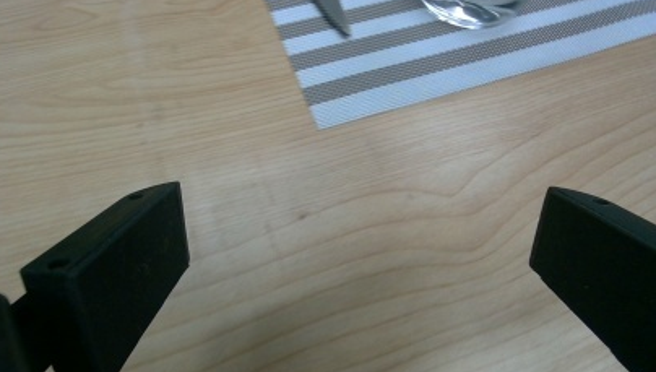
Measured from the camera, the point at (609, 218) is 7.0 cm away.
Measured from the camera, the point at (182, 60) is 18.3 cm away.
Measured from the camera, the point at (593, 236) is 7.3 cm away.
